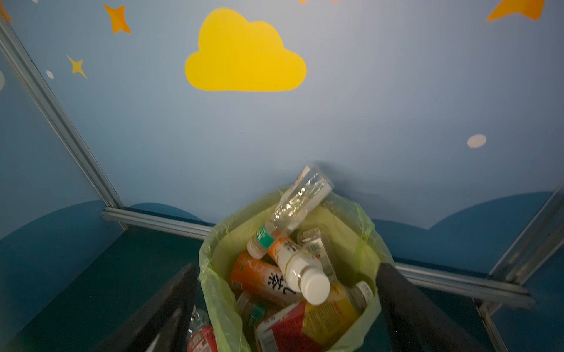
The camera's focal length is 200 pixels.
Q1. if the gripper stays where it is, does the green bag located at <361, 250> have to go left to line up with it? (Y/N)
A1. Y.

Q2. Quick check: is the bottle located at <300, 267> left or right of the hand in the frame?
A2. Right.

